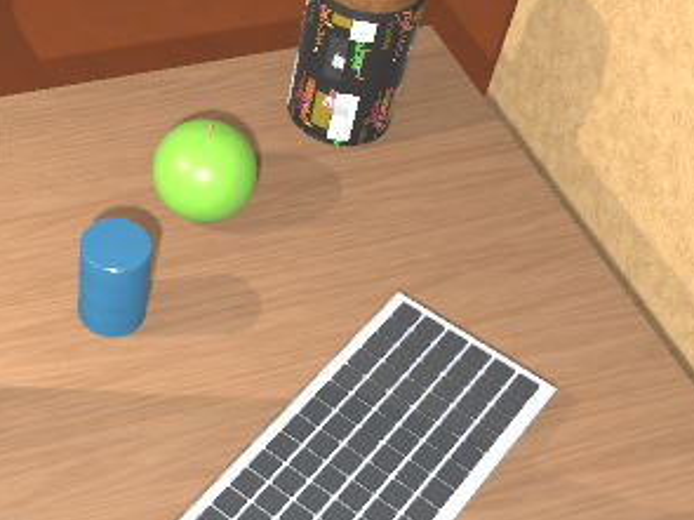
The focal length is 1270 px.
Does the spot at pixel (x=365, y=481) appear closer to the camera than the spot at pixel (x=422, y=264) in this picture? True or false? true
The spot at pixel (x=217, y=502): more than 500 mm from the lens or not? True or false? true
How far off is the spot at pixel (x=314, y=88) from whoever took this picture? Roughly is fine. around 1022 mm
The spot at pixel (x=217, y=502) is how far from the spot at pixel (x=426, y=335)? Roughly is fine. around 209 mm
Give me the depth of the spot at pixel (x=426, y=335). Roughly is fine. around 917 mm
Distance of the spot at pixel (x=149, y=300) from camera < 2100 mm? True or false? true
